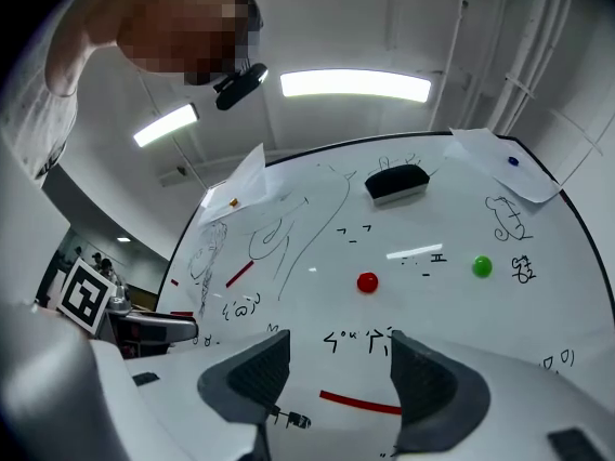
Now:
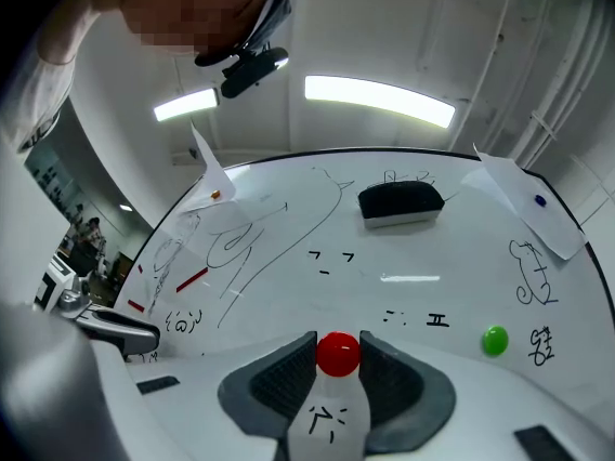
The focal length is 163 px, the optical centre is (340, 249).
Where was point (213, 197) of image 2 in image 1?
[232, 205]
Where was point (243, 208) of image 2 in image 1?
[266, 208]
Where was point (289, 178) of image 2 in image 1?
[300, 177]
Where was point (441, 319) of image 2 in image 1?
[440, 257]
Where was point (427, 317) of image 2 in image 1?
[430, 257]
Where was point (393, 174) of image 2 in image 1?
[386, 160]
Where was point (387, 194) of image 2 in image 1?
[387, 178]
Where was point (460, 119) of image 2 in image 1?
[437, 91]
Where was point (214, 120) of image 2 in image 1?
[196, 134]
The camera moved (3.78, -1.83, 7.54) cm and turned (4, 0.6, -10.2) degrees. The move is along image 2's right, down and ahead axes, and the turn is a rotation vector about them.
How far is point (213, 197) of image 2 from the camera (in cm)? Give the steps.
In image 1: (232, 205)
Lens distortion: too large to triangulate
Depth ≈ 36.9 cm
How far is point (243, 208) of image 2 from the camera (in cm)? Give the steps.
In image 1: (266, 208)
Lens distortion: too large to triangulate
Depth ≈ 31.0 cm
